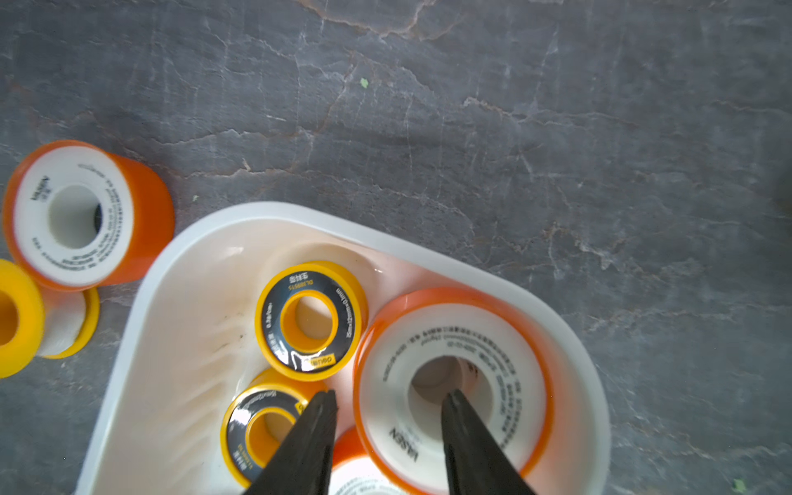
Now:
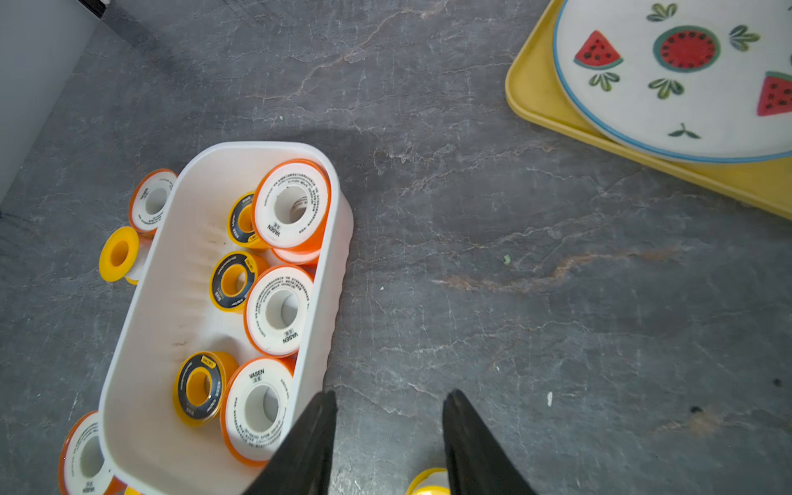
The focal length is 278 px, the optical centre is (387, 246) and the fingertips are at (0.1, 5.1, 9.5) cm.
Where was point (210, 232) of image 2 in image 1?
[219, 333]
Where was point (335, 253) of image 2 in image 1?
out of view
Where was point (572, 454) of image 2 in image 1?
out of view
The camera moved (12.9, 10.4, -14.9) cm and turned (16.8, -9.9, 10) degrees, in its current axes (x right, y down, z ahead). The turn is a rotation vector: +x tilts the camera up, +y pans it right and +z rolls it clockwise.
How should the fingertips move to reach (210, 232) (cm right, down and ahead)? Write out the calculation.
In image 1: (219, 333)
Lens distortion: small
Corrected for the turn = (219, 333) rotated by (-16.8, 9.9, -10) degrees = (284, 449)
Disparity in y = 449 - 232 = 217 px
Pixels from centre = 449 - 246 = 203 px
Depth = (focal length · move down - pixels from centre · move ahead) / disparity = (278 · 10.4 - 203 · (-14.9)) / 217 = (2891.2 - (-3024.7)) / 217 = 5915.9 / 217 = 27.3 cm
Right of the camera ≈ -17.5 cm
Down from the camera ≈ -1.2 cm
Offset = (right, down, depth) - fingertips = (-17.5, -1.2, 27.3) - (0.1, 5.1, 9.5) = (-17.6, -6.3, 17.8) cm
Between the fingers? no
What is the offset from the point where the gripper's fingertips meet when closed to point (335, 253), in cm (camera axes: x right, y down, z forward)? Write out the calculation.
In image 1: out of view, so can't triangulate
Estimated depth ≈ 21.1 cm
Right of the camera = (x - centre x) · depth / focal length = (335 - 387) · 21.1 / 278 = -3.9 cm
Down from the camera = (y - centre y) · depth / focal length = (253 - 246) · 21.1 / 278 = 0.5 cm
Offset = (right, down, depth) - fingertips = (-3.9, 0.5, 21.1) - (0.1, 5.1, 9.5) = (-4.0, -4.6, 11.6) cm
Between the fingers? no
